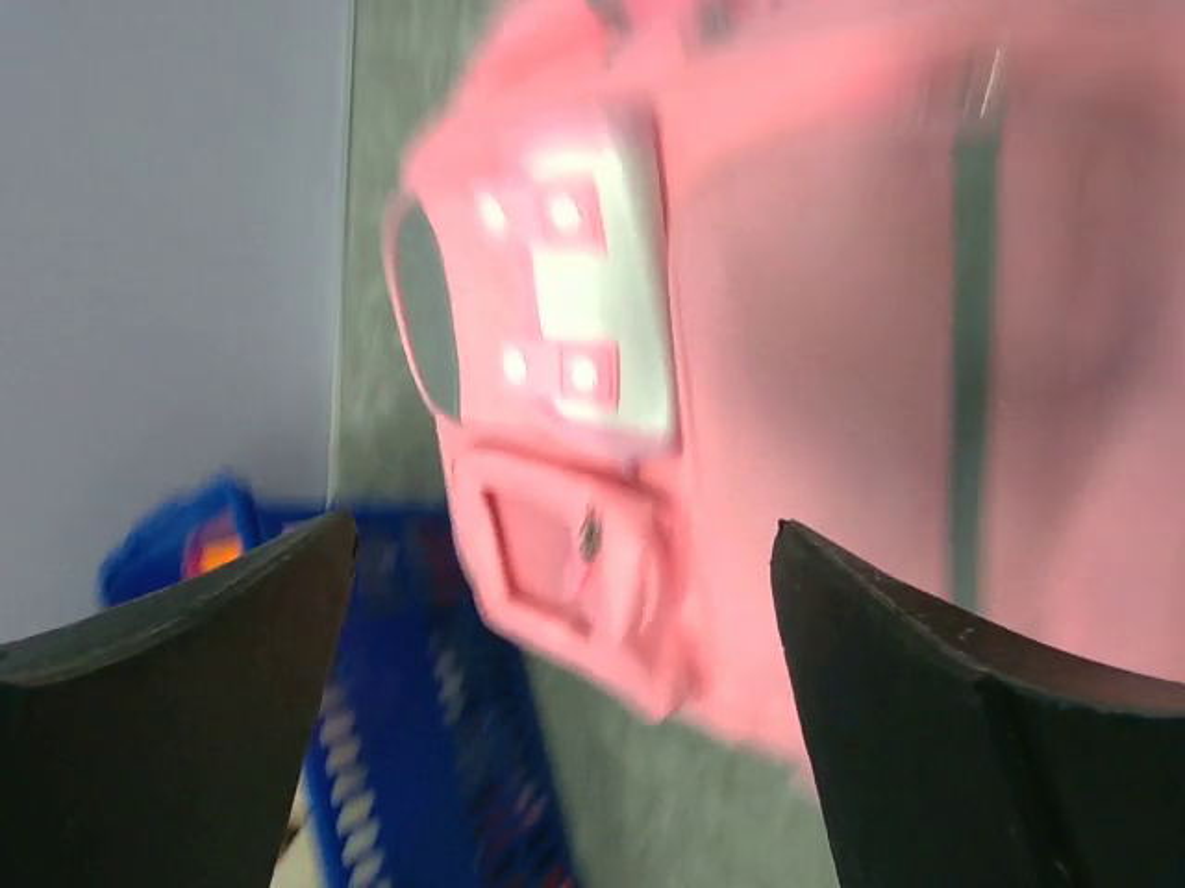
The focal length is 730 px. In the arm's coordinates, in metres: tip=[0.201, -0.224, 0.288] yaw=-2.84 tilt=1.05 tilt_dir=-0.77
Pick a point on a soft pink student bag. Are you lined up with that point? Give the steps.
Soft pink student bag: pixel (737, 267)
Where the gripper would land, going straight down: (791, 503)
Offset right in the image ~ -0.010 m
Offset up in the image ~ 0.074 m
Image right, in the arm's axes = (cos(yaw), sin(yaw)) = (cos(-2.84), sin(-2.84)) = (-0.955, -0.297)
Image up, in the arm's axes = (-sin(yaw), cos(yaw)) = (0.297, -0.955)
Move = offset right * image right + offset up * image up = -0.010 * (-0.955, -0.297) + 0.074 * (0.297, -0.955) = (0.032, -0.068) m
Target = tip + move = (0.201, -0.224) + (0.032, -0.068) = (0.233, -0.292) m
Distance to move = sqrt(0.032**2 + (-0.068)**2) = 0.075 m
Lined up (within 0.02 m)? 0.075 >= 0.02, so no
